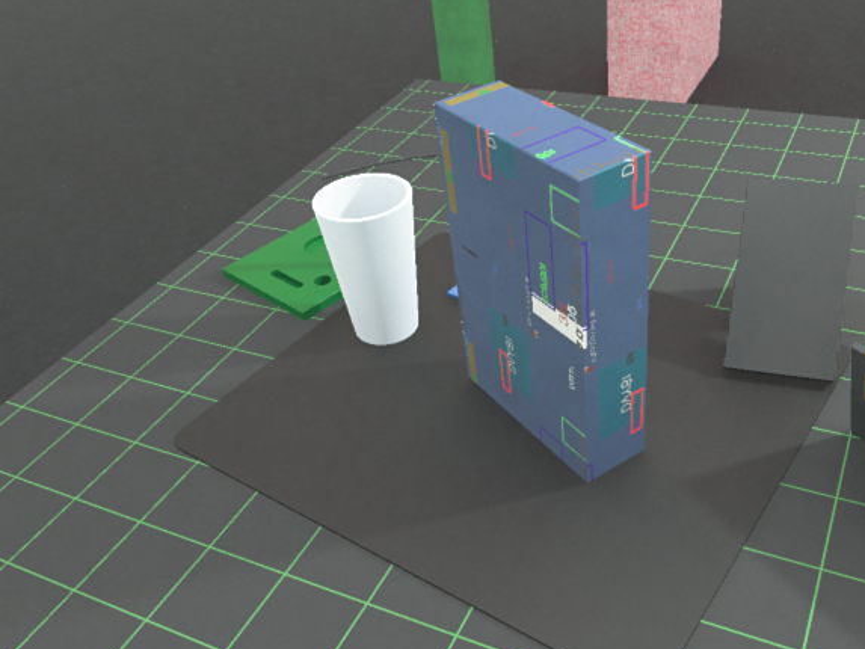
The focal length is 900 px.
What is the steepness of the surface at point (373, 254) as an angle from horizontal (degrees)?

84

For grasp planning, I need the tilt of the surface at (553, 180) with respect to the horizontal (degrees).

90

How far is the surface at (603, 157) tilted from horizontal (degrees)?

0

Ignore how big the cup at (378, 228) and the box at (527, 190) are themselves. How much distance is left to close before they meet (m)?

0.059

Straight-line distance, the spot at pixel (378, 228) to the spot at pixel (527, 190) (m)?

0.167

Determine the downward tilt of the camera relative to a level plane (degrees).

35

